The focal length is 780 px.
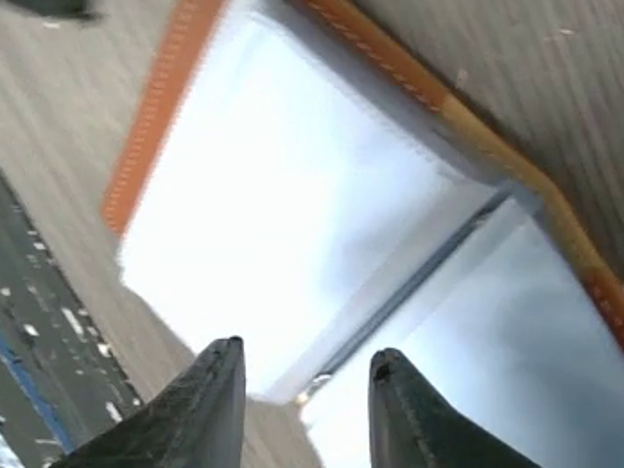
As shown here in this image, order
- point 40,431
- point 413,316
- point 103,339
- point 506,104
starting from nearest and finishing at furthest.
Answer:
point 506,104
point 413,316
point 103,339
point 40,431

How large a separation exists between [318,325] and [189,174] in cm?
4.5

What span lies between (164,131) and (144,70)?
0.016 metres

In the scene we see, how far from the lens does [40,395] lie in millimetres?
304

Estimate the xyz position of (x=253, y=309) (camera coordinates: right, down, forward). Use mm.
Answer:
(-14, 18, 184)

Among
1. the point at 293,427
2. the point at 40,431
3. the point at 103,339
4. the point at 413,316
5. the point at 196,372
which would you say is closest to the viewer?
the point at 196,372

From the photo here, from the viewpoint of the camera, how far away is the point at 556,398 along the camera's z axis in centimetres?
14.8

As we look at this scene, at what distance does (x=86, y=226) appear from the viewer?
0.774 ft

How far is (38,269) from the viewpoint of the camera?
262 millimetres

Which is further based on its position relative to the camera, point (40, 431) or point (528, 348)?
point (40, 431)

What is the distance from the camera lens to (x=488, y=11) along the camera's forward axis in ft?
0.458

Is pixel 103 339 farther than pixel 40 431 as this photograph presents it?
No

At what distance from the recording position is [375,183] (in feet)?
0.497

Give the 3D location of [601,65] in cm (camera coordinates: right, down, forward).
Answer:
(5.0, -2.9, 13.3)

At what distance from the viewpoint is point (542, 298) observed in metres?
0.144

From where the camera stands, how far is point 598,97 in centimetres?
13.7

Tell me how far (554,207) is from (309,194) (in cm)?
4.9

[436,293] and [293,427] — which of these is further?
[293,427]

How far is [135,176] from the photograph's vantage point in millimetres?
208

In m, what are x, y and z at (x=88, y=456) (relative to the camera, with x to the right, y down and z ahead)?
(-0.026, 0.026, 0.090)

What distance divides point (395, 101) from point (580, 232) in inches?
1.70

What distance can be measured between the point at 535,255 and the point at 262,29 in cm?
6.7

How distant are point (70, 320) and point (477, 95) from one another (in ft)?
0.571
